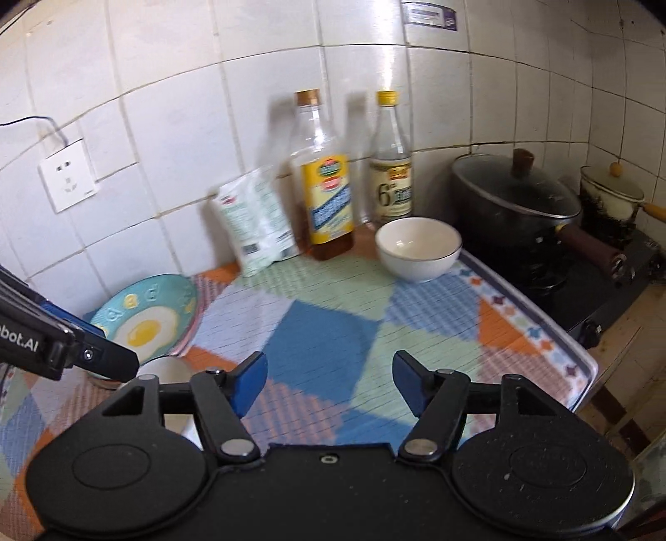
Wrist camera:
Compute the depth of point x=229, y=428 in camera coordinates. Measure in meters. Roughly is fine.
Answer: 0.06 meters
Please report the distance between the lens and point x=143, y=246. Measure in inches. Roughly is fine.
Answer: 17 inches
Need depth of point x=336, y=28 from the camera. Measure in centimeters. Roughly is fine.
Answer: 34 centimeters
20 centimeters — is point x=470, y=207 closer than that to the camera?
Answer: no
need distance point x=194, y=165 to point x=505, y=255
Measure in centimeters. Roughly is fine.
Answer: 50 centimeters
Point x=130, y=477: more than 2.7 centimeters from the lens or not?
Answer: yes
